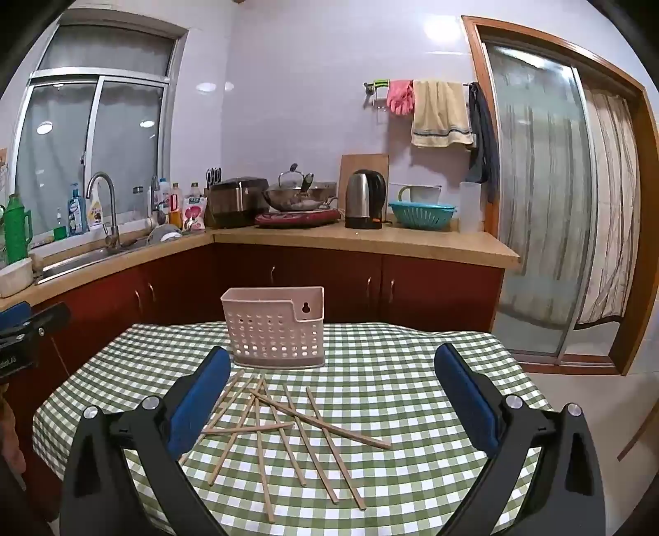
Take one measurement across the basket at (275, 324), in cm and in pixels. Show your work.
Physical span ≈ 16.0 cm
Edges: (272, 287), (273, 368)
Span in pixels = √((273 − 272)² + (368 − 287)²) = 81 px
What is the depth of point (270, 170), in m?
1.46
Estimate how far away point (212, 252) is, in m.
1.03
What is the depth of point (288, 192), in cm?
100.8
